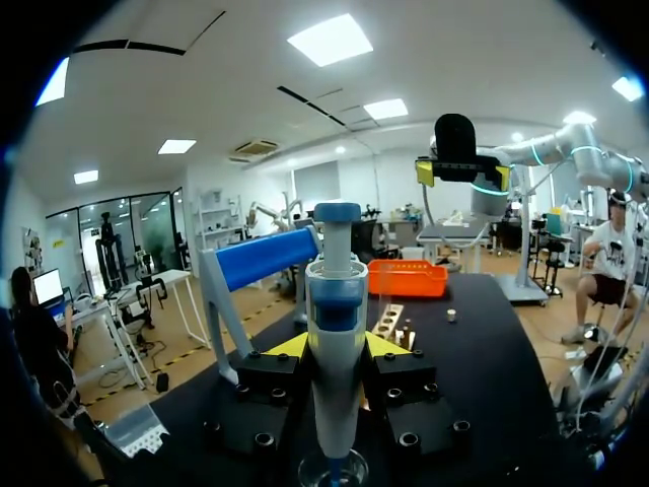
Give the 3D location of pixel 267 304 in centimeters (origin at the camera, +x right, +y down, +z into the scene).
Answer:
(-86.6, 65.2, 261.0)

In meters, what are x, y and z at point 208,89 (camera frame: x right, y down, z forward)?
(-1.381, -1.791, 1.522)

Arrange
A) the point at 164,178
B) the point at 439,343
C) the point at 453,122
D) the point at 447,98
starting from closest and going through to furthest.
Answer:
the point at 453,122 < the point at 439,343 < the point at 447,98 < the point at 164,178

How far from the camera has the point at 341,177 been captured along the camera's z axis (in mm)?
5789

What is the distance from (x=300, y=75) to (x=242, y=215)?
406.5 centimetres

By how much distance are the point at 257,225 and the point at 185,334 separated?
3.96 m

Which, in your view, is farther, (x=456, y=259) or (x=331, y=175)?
(x=331, y=175)

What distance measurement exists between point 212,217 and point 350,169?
378.8cm

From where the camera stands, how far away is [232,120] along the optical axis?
2450 mm

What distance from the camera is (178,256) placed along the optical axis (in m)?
4.81

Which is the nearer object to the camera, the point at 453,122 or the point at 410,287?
the point at 453,122

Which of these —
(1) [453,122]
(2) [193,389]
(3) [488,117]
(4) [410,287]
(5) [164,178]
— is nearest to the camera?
(1) [453,122]

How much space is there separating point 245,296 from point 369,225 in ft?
6.69

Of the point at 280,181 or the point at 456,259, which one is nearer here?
the point at 456,259

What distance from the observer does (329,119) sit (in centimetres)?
306.5

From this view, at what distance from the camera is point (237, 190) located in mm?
5009

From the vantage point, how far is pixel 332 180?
5.94m

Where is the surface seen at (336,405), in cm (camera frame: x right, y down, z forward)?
(0.1, 7.8, 9.2)

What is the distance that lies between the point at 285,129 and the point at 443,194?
3.86 m

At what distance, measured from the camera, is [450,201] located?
461.1 cm

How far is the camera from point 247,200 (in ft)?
17.37

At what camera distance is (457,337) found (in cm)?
42.1

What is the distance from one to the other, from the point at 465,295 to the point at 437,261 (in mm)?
2627
